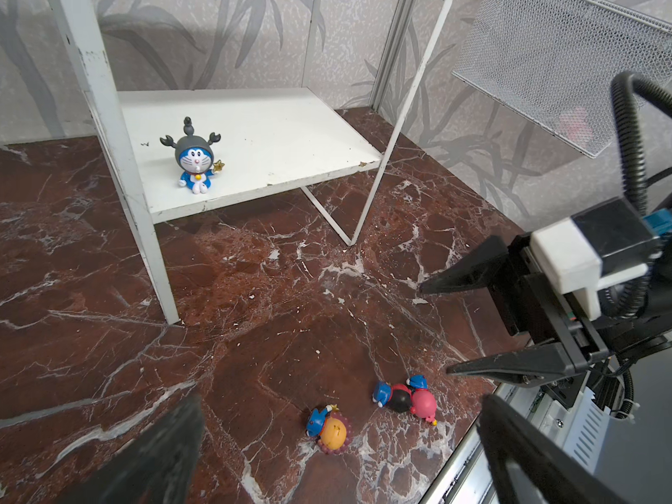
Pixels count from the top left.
In the actual world, the spot at pixel column 106, row 381 is how far from the spot at pixel column 242, row 482?
Options: 0.260 meters | 0.169 meters | 0.400 meters
0.169 meters
Distance, the spot at pixel column 241, row 46 to the spot at pixel column 582, row 388?
Options: 2.773 meters | 1.877 meters | 1.270 meters | 0.860 meters
0.860 meters
Compute the depth of the spot at pixel column 582, row 388 in camera coordinates.
Options: 0.206 meters | 0.425 meters
0.425 meters
Report the depth value at the spot at pixel column 241, row 46.
Options: 0.436 meters | 0.610 meters
0.610 meters
